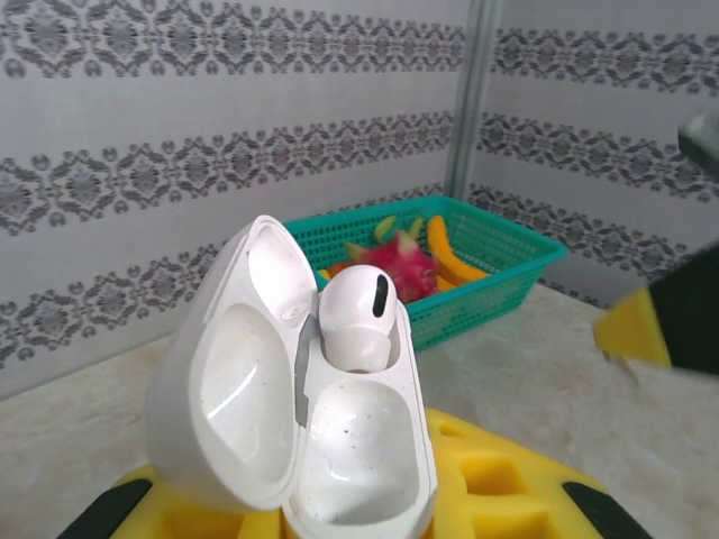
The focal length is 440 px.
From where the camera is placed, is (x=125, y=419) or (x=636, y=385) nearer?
(x=125, y=419)

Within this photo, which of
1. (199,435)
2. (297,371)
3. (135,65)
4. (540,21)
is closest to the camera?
(199,435)

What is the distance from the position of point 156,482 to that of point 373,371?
0.123 feet

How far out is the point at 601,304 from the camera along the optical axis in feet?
2.451

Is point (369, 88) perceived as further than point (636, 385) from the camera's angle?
Yes

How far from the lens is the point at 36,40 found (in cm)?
36.9

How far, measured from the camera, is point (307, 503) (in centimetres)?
5.9

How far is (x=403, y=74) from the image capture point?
0.684 m

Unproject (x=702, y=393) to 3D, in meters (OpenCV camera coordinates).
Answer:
(0.410, 0.141, 0.510)

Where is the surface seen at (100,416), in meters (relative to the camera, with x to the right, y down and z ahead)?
(-0.252, 0.143, 0.438)

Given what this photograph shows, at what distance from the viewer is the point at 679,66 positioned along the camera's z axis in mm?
581

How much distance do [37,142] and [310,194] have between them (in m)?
0.335

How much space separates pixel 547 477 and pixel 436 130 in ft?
2.603

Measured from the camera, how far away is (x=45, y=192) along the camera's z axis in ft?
1.353

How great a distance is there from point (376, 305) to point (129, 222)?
1.545ft

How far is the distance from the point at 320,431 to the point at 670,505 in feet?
1.508

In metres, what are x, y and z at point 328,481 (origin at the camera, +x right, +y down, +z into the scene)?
(-0.003, 0.029, 0.062)

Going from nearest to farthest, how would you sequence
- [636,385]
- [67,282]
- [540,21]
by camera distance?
[67,282] → [636,385] → [540,21]

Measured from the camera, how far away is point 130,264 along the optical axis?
0.496m

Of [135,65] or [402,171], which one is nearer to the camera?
[135,65]

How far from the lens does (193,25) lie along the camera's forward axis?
1.473 feet

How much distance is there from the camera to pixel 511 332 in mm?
600

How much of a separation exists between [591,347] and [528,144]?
1.199 ft
